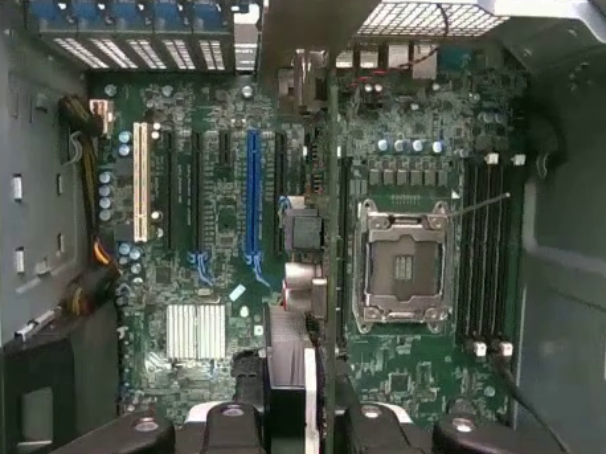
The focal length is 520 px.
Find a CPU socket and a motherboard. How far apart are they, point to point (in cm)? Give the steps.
CPU socket: at (401, 248), depth ≈ 39.6 cm
Motherboard: at (216, 213), depth ≈ 39.2 cm
Difference across the image ≈ 14.3 cm
Depth difference = 39.6 − 39.2 = 0.4 cm
Distance = √(difference across the image² + depth difference²) = √(14.3² + 0.4²) = 14.3 cm
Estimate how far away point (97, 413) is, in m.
0.334
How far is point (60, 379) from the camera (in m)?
0.281
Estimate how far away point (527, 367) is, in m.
0.393
